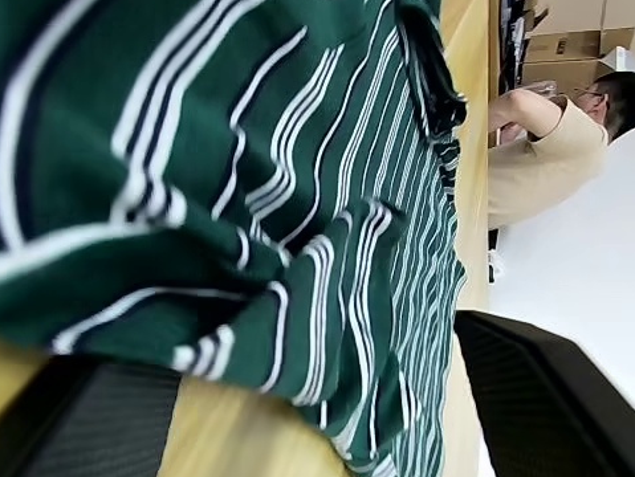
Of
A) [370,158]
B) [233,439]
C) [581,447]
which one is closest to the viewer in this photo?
[581,447]

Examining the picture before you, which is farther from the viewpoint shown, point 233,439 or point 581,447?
point 233,439

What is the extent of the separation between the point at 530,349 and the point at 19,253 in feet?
0.281

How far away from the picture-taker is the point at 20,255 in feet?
0.212

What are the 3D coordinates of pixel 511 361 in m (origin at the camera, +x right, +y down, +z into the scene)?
(0.036, 0.023, 0.071)

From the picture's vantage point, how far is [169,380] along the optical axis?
7.9 cm

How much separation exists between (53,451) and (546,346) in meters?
0.079

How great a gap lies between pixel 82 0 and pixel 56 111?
0.022 metres

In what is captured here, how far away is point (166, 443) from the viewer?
3.12 inches

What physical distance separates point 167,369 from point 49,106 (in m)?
0.050

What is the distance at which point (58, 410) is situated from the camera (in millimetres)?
58

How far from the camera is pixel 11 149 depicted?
0.215 feet

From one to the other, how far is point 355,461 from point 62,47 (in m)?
0.160

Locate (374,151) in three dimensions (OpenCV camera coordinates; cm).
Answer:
(2.7, -4.1, 19.7)

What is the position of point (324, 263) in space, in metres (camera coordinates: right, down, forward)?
(0.002, 0.008, 0.125)

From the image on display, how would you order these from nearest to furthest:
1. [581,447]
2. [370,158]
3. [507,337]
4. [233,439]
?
[581,447]
[507,337]
[233,439]
[370,158]

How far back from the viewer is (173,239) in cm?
8.5

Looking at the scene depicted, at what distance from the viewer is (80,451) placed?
5.9cm

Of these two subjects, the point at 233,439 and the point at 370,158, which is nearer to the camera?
the point at 233,439

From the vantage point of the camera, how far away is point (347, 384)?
0.519ft

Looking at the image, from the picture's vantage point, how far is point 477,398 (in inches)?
3.37

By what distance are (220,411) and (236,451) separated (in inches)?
0.59
